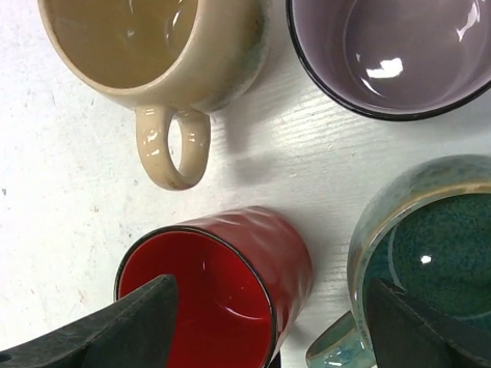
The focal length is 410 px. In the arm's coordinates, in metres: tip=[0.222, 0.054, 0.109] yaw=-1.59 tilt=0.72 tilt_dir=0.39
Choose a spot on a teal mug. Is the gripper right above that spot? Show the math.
Teal mug: pixel (489, 265)
Going straight down, the gripper lands at: (332, 227)
Error right in the image ~ 0.088 m
Error up in the image ~ -0.013 m
Image right, in the arm's axes = (cos(yaw), sin(yaw)) = (cos(-1.59), sin(-1.59)) = (-0.019, -1.000)
Image up, in the arm's axes = (-sin(yaw), cos(yaw)) = (1.000, -0.019)
Move = error right * image right + error up * image up = 0.088 * (-0.019, -1.000) + (-0.013) * (1.000, -0.019) = (-0.015, -0.088) m
Goal = tip + move = (0.222, 0.054) + (-0.015, -0.088) = (0.207, -0.034) m
Length of the move = sqrt((-0.015)**2 + (-0.088)**2) = 0.089 m
Lined up (within 0.02 m)? 0.089 >= 0.02, so no
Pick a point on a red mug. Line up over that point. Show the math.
Red mug: pixel (209, 307)
Going straight down, the gripper lands at: (332, 227)
Error right in the image ~ -0.078 m
Error up in the image ~ -0.058 m
Image right, in the arm's axes = (cos(yaw), sin(yaw)) = (cos(-1.59), sin(-1.59)) = (-0.019, -1.000)
Image up, in the arm's axes = (-sin(yaw), cos(yaw)) = (1.000, -0.019)
Move = error right * image right + error up * image up = -0.078 * (-0.019, -1.000) + (-0.058) * (1.000, -0.019) = (-0.057, 0.079) m
Goal = tip + move = (0.222, 0.054) + (-0.057, 0.079) = (0.165, 0.133) m
Length of the move = sqrt((-0.057)**2 + 0.079**2) = 0.097 m
Lined up to begin with (within 0.02 m)? 0.097 >= 0.02, so no
